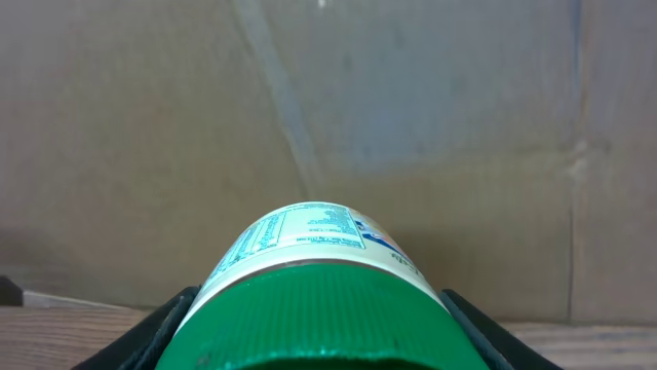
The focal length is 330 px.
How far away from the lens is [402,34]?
0.15 m

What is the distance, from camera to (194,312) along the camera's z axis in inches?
2.78

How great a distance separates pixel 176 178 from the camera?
0.24 m

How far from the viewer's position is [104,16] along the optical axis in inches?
7.46

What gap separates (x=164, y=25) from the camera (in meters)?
0.18

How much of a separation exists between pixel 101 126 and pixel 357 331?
0.26 m

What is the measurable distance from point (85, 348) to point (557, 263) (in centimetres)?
43.3

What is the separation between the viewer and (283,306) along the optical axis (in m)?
0.06

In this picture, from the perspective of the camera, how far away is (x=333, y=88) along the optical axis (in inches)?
6.90

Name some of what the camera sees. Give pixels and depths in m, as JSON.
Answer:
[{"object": "green-capped bottle", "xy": [319, 272], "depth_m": 0.071}]

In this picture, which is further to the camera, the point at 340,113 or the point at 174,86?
the point at 174,86

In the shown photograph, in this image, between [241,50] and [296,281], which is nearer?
[296,281]

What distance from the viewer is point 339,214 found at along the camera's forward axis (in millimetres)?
105

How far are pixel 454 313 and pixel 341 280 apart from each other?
0.100ft

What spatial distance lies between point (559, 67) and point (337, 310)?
5.77 inches

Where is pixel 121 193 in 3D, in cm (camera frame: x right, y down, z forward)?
(-16.9, 0.8, 27.4)

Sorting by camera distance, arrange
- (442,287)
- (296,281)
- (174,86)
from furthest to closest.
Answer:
(442,287)
(174,86)
(296,281)

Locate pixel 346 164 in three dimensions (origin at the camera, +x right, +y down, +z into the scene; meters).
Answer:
(0.012, -0.011, 0.198)
